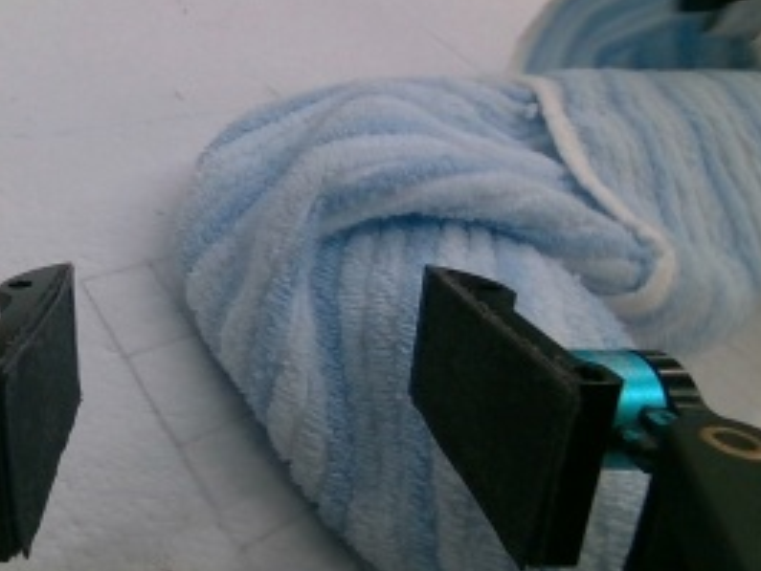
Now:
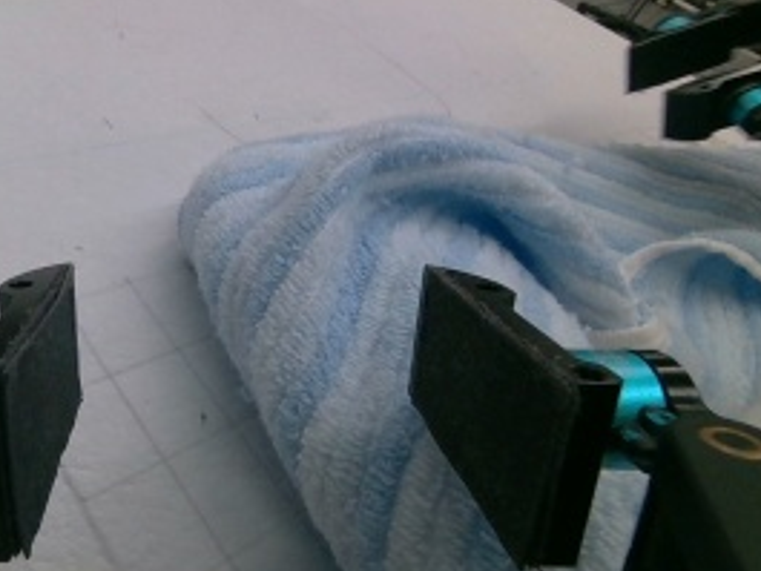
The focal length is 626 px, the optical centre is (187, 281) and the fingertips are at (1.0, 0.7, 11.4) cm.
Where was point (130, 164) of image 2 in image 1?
[202, 136]
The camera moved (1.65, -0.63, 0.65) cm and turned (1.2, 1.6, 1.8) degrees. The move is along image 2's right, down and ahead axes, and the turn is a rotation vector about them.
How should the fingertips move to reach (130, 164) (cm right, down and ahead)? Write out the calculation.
In image 1: (202, 136)
Lens distortion: small
Corrected for the turn = (202, 136) rotated by (-1.2, -1.6, -1.8) degrees = (180, 150)
Parallax in x = 180 − 130 = 50 px
Pixels from centre = 180 − 187 = -7 px
Depth = (focal length × move right − pixels from centre × move ahead) / parallax = (626 × 1.65 − (-7) × 0.65) / 50 = (1032.9 − (-4.55)) / 50 = 1037.45 / 50 = 20.7 cm
Right of the camera = (x − centre x) × depth / focal length = (130 − 187) × 20.7 / 626 = -1.9 cm
Down from the camera = (y − centre y) × depth / focal length = (164 − 281) × 20.7 / 626 = -3.9 cm
Offset = (right, down, depth) − fingertips = (-1.9, -3.9, 20.7) − (1.0, 0.7, 11.4) = (-2.9, -4.6, 9.3) cm
Between the fingers? no
